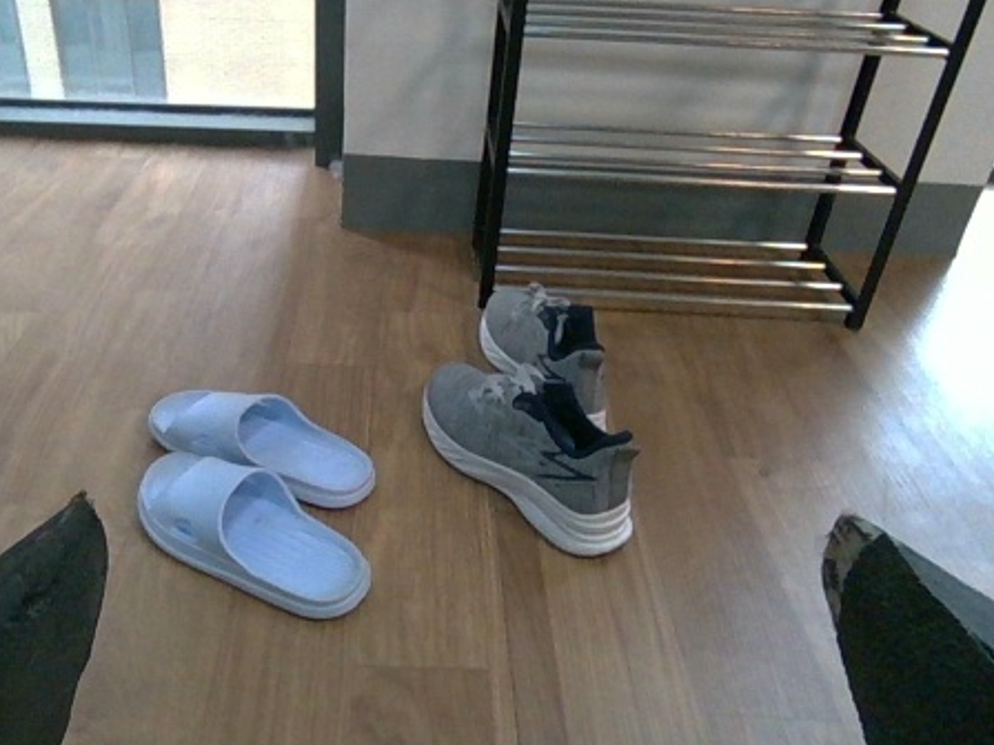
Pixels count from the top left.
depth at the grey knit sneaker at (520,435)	84 centimeters
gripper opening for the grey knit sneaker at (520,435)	12 centimeters
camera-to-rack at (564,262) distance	129 centimeters
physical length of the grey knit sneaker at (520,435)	24 centimeters
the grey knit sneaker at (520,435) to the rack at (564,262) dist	52 centimeters
